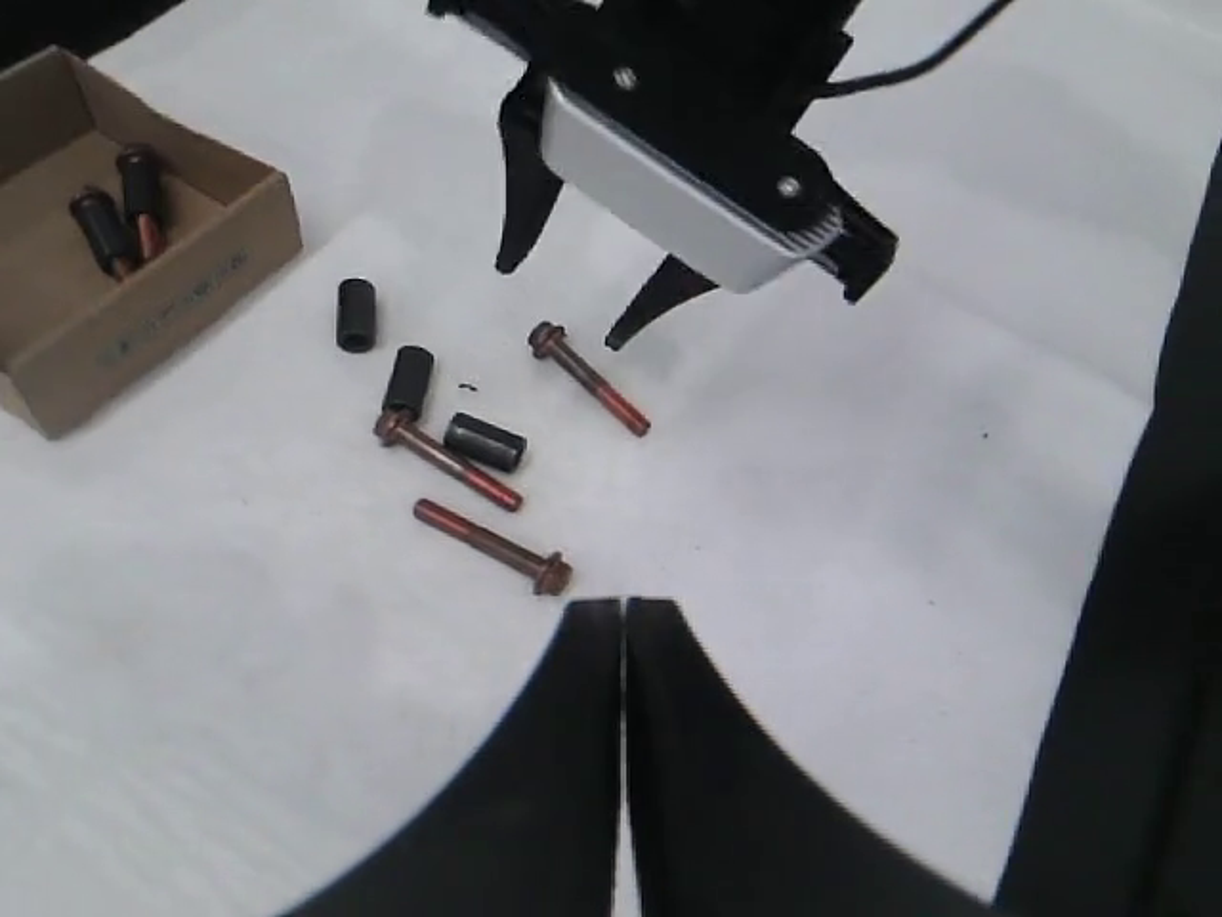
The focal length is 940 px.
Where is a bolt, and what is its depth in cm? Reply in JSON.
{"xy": [589, 375], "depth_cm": 44.6}
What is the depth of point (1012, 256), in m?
0.538
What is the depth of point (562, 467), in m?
0.426
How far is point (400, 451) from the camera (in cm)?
41.9
